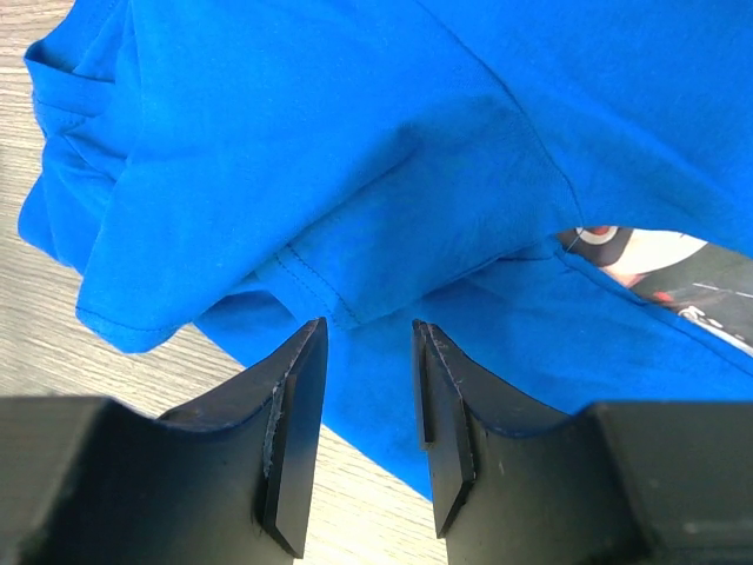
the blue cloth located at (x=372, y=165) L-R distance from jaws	0.001 metres to the right
